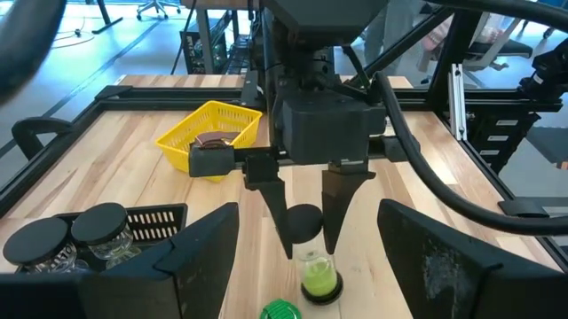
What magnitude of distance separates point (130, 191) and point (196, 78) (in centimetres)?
40.4

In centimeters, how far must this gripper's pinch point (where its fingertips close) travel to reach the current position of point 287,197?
32.2

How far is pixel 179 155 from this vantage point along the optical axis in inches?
16.92

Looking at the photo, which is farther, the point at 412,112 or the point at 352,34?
the point at 412,112

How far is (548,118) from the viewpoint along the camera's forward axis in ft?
7.141

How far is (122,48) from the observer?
3.280 m

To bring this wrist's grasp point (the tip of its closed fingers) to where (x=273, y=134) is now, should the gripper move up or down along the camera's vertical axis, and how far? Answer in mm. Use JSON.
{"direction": "up", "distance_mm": 41}

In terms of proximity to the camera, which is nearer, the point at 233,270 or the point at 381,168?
the point at 233,270

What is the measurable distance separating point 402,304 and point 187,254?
31.5 cm

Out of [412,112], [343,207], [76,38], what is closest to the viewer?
[343,207]

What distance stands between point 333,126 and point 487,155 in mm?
707

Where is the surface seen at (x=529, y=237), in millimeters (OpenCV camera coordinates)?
(321, 100, 375)

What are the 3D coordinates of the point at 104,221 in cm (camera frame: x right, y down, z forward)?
(-16.8, 5.5, 26.3)

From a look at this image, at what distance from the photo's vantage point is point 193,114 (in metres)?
0.499

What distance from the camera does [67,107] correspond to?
7.487 ft

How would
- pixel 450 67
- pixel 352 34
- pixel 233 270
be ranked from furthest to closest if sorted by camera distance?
pixel 450 67 → pixel 233 270 → pixel 352 34

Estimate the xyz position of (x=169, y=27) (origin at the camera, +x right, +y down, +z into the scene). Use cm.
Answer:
(-158.1, -183.6, 389.4)

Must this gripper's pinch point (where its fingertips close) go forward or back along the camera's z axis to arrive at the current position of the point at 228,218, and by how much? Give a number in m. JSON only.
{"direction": "back", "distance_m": 0.019}

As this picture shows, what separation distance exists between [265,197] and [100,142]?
45.8 centimetres

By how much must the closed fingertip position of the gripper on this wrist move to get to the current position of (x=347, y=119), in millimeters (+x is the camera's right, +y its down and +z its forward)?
(25, -43, 52)

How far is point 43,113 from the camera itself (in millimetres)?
2215

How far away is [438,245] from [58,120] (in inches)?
25.08

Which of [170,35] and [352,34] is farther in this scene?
[170,35]

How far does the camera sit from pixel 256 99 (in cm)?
61.0

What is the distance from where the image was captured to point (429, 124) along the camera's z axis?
1.928 feet

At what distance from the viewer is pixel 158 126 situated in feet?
1.889
